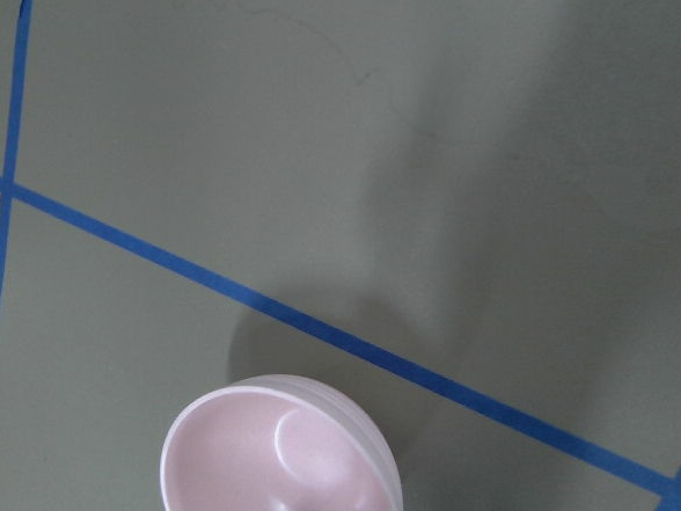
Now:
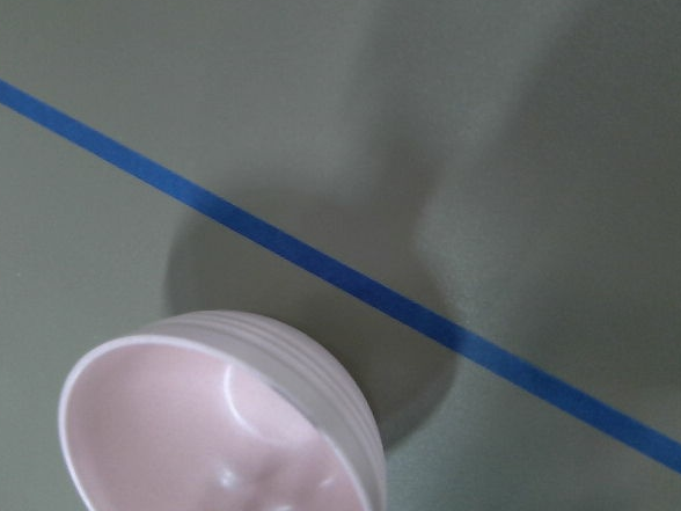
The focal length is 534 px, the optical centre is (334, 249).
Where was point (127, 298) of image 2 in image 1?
[198, 380]
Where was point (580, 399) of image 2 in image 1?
[534, 423]
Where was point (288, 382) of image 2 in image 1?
[328, 415]
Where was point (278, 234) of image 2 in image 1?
[312, 321]
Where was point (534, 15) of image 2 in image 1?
[463, 173]
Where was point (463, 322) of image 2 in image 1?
[446, 374]
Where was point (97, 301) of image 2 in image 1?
[173, 385]
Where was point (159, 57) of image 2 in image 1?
[228, 207]
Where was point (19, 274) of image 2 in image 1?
[111, 368]
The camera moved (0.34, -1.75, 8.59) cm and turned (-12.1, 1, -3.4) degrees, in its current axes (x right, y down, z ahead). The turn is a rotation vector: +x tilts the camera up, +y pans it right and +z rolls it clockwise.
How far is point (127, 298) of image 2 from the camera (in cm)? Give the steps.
Match in image 1: (198, 380)
Lens distortion: small
Corrected for the turn = (198, 380) rotated by (12.1, -1, 3.4) degrees = (188, 257)
Disparity in x = 188 - 127 = 61 px
Pixels from centre = 188 - 334 = -146 px
Depth = (focal length · move right - pixels from centre · move ahead) / disparity = (534 · 0.34 - (-146) · 8.59) / 61 = (181.56 - (-1254.14)) / 61 = 1435.7 / 61 = 23.5 cm
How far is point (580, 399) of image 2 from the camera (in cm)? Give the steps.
Match in image 1: (534, 423)
Lens distortion: small
Corrected for the turn = (534, 423) rotated by (12.1, -1, 3.4) degrees = (508, 315)
Disparity in y = 315 - 399 = -84 px
Pixels from centre = 315 - 249 = 66 px
Depth = (focal length · move down - pixels from centre · move ahead) / disparity = (534 · (-1.75) - 66 · 8.59) / (-84) = (-934.5 - 566.94) / (-84) = -1501.44 / (-84) = 17.9 cm
